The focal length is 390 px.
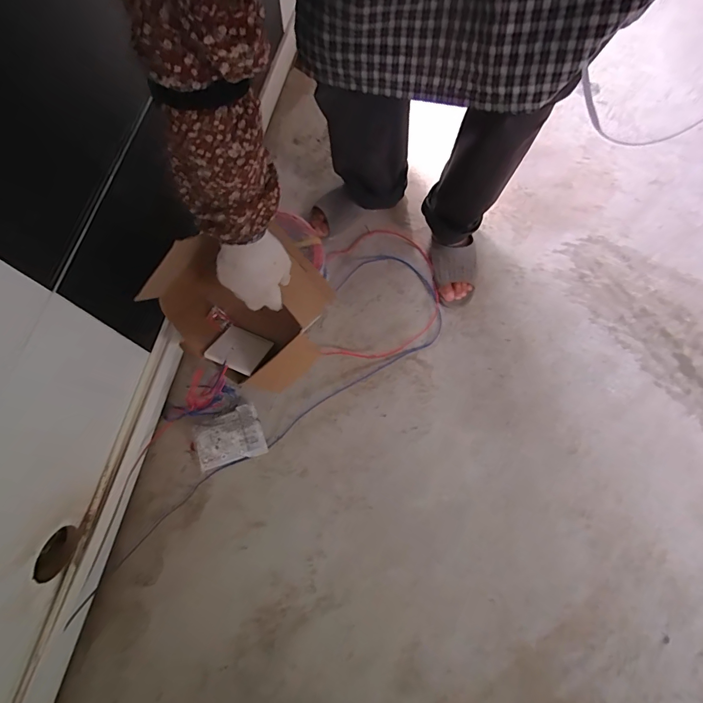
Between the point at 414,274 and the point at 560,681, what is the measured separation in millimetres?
740

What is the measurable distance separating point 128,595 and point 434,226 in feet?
2.793

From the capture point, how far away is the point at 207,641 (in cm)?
61.5

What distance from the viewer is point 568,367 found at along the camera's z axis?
2.522ft

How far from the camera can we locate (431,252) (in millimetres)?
806

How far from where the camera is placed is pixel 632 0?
0.339m

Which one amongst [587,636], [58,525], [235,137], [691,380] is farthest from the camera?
[691,380]

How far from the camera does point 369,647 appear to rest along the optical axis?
619 millimetres

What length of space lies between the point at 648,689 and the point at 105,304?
1.030m

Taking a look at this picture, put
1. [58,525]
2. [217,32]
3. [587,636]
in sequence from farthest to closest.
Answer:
[587,636], [58,525], [217,32]

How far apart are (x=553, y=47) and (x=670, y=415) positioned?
688 millimetres

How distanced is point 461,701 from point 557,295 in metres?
0.736

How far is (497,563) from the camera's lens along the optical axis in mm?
661

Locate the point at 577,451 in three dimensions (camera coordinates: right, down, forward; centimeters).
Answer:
(41.5, 18.2, 71.6)

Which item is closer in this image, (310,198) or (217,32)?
(217,32)

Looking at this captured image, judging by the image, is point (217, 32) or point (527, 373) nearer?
point (217, 32)

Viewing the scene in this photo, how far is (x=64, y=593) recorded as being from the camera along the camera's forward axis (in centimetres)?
55.8

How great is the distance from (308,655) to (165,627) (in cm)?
23.2

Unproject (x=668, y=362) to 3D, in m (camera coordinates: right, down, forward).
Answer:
(0.620, 0.021, 0.765)

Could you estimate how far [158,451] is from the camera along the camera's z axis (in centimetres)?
69.8

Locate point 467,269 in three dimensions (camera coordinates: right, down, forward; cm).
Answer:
(23.2, -16.5, 78.1)

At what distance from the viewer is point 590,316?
0.800m
